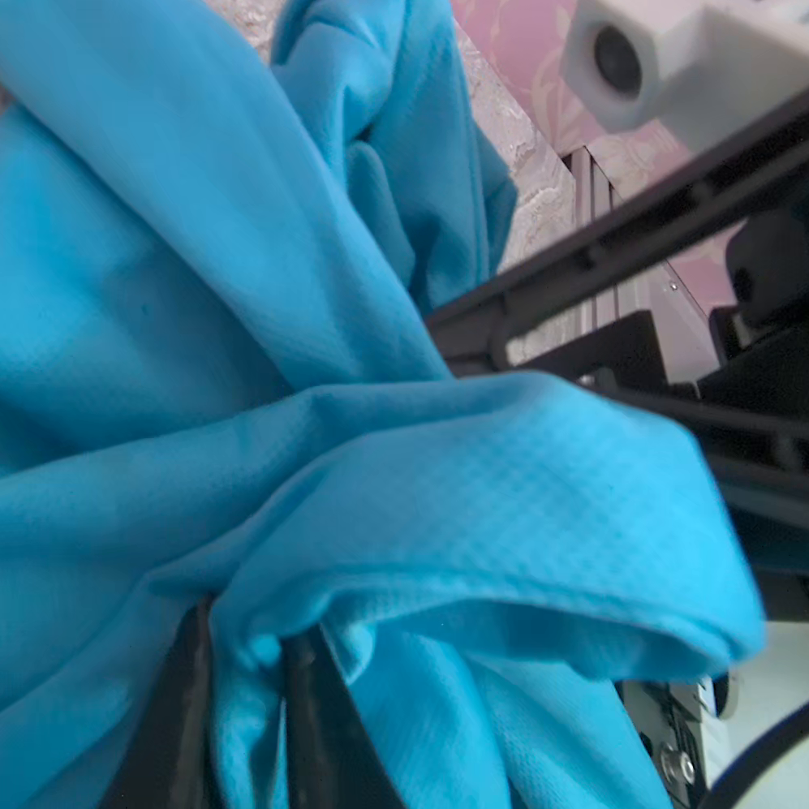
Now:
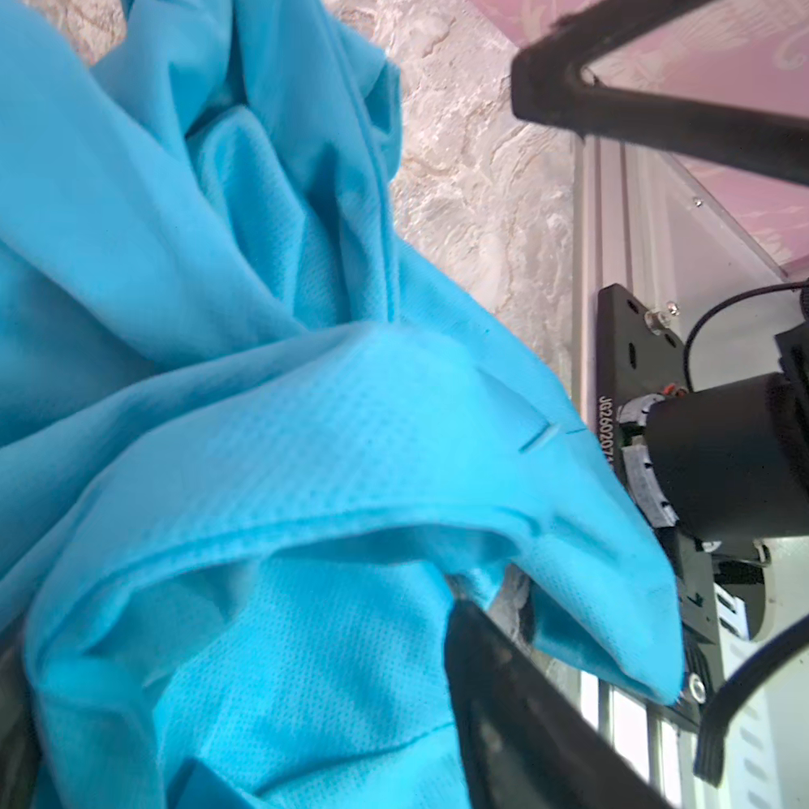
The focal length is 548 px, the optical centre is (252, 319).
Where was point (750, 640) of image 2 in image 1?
[720, 720]
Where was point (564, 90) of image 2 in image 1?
moved
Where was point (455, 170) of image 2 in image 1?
hidden
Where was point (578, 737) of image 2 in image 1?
on the gripper
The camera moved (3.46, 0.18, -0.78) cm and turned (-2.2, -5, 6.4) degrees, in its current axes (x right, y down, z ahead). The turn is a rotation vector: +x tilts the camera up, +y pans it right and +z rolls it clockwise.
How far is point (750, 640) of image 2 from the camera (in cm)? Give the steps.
Same point in image 1: (720, 720)
Lens distortion: small, but non-square pixels can throw off triangulation
Estimated depth ≈ 27.4 cm
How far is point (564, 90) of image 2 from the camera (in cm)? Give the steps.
Same point in image 1: it moved, so can't triangulate
Estimated depth ≈ 12.9 cm
